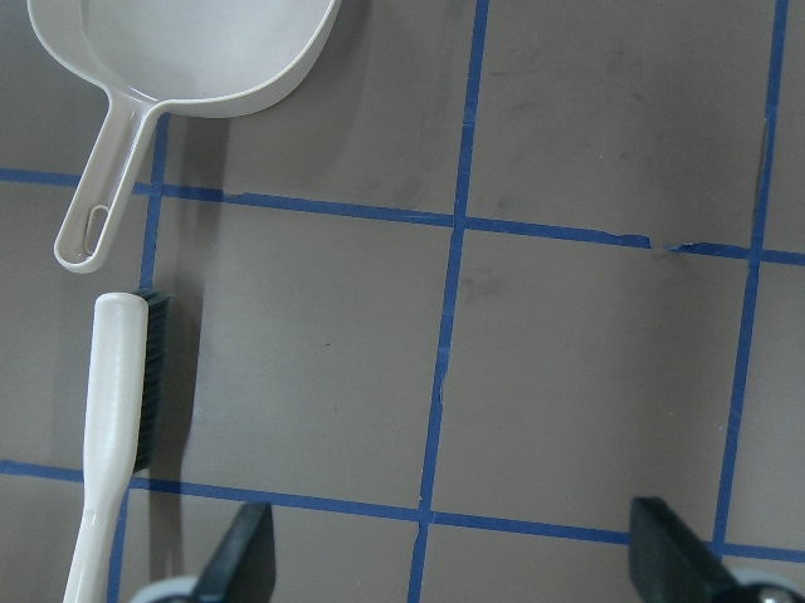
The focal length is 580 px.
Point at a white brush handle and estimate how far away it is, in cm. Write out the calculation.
Location: (121, 313)
Edges: (85, 446), (135, 452)
Size in the image = sqrt((135 - 85)^2 + (452 - 446)^2) = 50 px
Physical size ≈ 3.4 cm
Distance = focal length * physical size / size in the image = 580 * 3.4 / 50 = 39.4 cm
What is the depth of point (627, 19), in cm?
46.1
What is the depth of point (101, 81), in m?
0.436
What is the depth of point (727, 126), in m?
0.462
